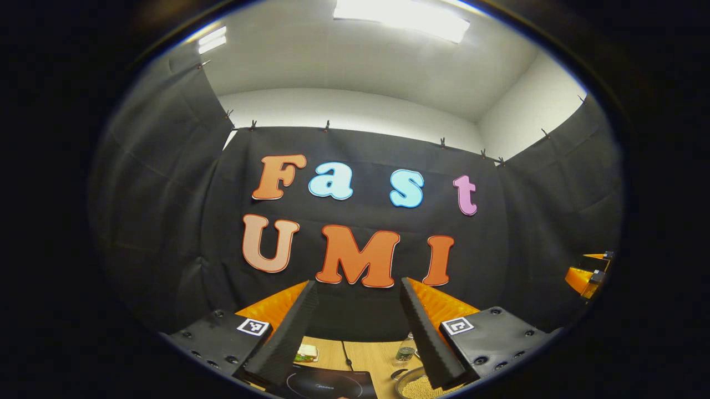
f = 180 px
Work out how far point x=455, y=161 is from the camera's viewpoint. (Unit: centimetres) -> It's about 102 centimetres away.
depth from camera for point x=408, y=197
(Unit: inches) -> 34 inches.
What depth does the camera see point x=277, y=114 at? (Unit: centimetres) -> Depth: 189 centimetres.
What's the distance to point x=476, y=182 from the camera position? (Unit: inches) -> Looks like 37 inches.
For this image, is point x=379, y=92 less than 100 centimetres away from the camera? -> No
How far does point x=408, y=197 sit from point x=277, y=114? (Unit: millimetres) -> About 2061 millimetres apart.
